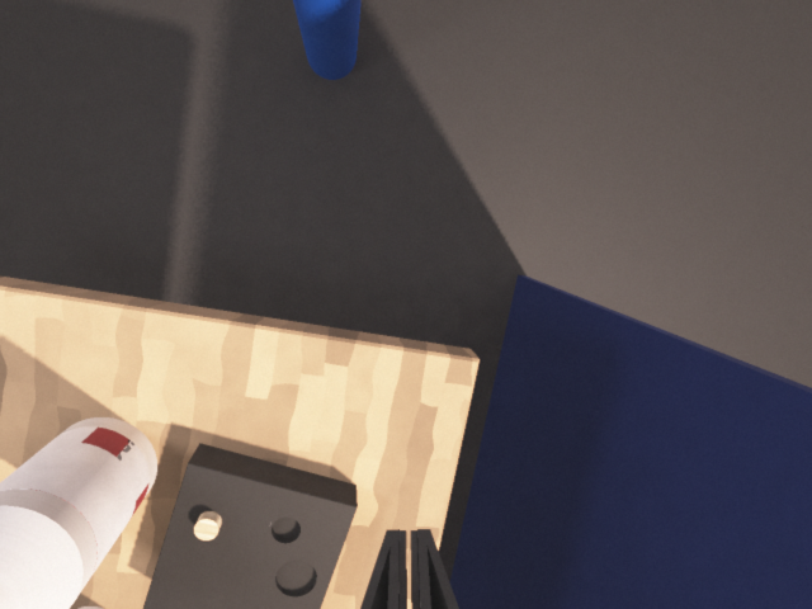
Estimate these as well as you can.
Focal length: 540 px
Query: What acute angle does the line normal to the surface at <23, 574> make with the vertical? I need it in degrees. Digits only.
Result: 56
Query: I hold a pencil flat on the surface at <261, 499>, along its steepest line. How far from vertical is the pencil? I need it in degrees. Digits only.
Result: 90
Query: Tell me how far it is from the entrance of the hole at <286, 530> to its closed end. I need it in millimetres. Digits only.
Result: 6
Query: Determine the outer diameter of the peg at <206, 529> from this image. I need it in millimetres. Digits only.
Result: 14
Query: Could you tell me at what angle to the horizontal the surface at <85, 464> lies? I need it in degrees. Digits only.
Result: 90
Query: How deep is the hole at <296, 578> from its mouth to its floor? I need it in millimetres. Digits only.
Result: 5
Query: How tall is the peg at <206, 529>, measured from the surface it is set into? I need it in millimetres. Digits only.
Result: 9
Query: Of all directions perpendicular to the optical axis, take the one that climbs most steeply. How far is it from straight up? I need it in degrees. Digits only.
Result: 78
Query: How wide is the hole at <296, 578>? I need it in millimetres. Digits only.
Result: 26
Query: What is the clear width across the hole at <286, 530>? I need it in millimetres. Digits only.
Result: 18
